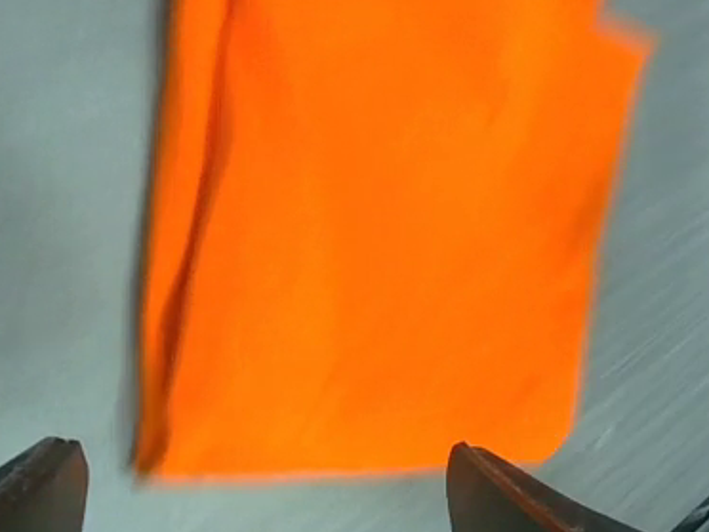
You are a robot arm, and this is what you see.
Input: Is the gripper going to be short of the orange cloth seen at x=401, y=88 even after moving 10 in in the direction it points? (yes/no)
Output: no
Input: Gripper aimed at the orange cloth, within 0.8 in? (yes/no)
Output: no
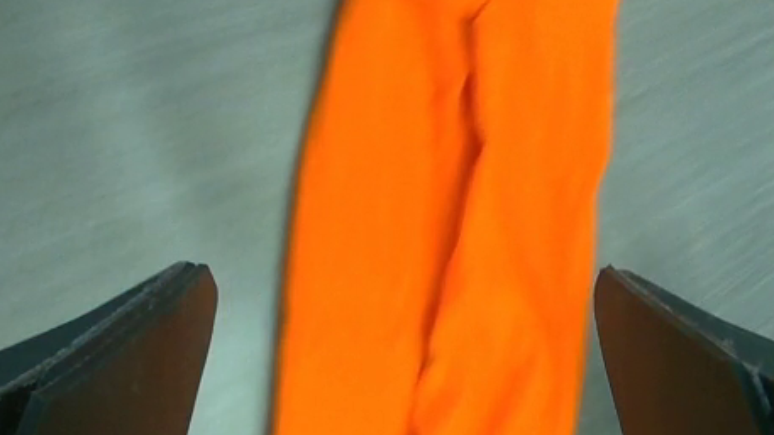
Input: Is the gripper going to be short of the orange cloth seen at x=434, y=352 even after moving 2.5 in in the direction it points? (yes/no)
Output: yes
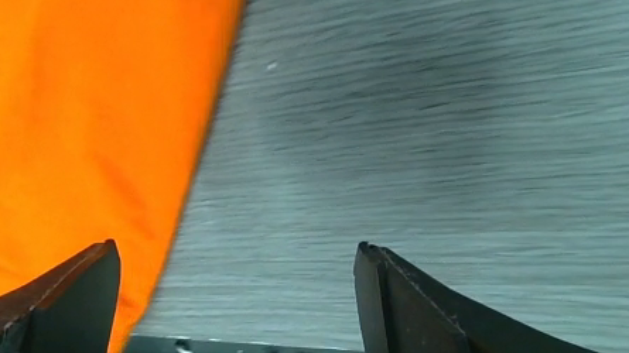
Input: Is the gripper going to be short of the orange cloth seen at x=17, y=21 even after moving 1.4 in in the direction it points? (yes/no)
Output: yes
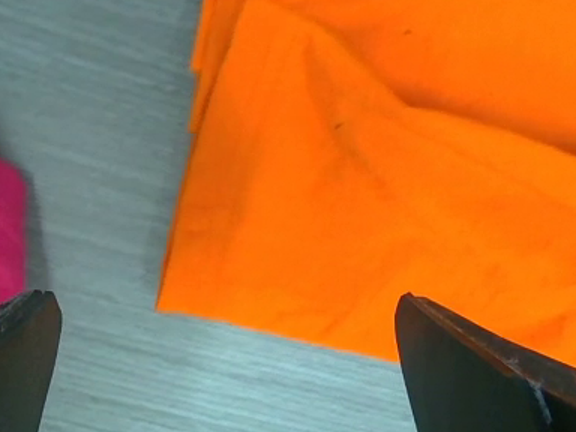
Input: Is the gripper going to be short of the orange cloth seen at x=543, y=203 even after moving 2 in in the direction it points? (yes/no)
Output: yes
